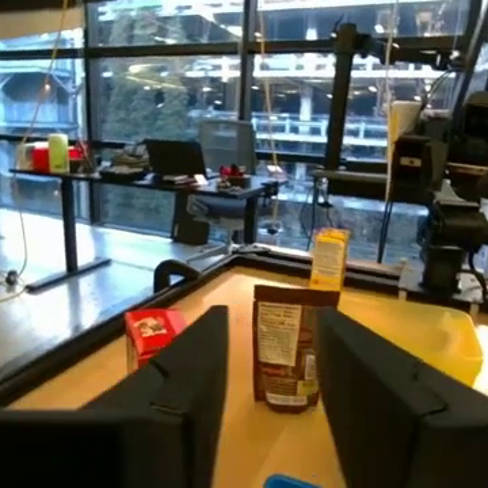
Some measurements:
Query: Which side of the image has the red carton located at (x=153, y=326) in it, right or left?
A) left
B) right
Result: A)
Query: When packing items in order from the camera's right side to its left side, would the gripper be packed before the brown packet located at (x=286, y=307)?
A) no
B) yes
Result: A)
